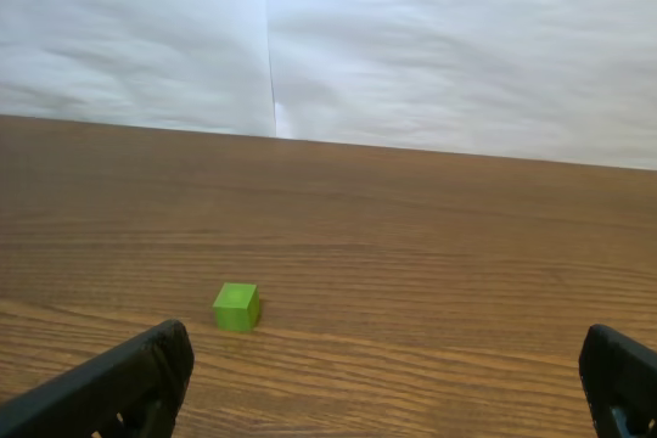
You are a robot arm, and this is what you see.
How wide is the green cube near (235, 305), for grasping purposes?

roughly 3.5 centimeters

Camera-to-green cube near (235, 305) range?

roughly 30.5 centimeters

